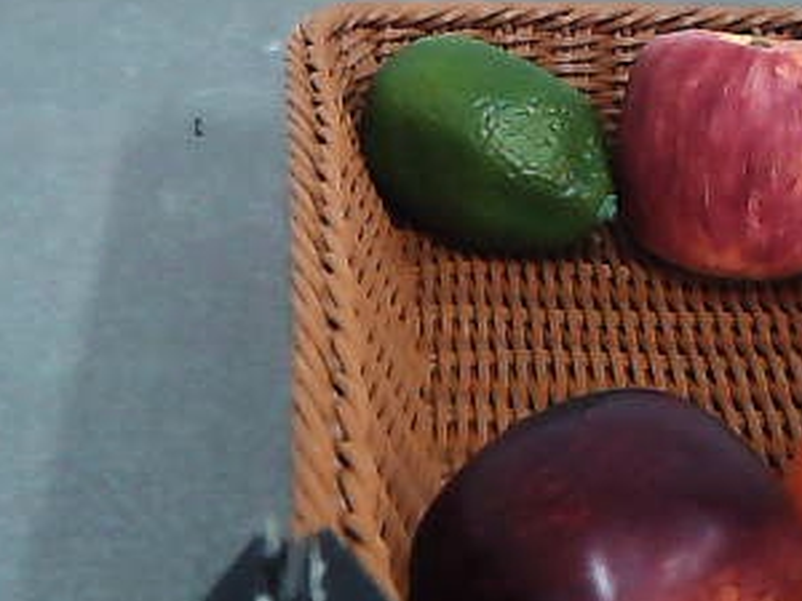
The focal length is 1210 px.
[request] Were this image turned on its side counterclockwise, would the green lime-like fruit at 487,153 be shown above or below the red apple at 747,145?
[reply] Below.
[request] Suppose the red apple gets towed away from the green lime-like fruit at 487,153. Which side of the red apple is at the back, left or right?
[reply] Left.
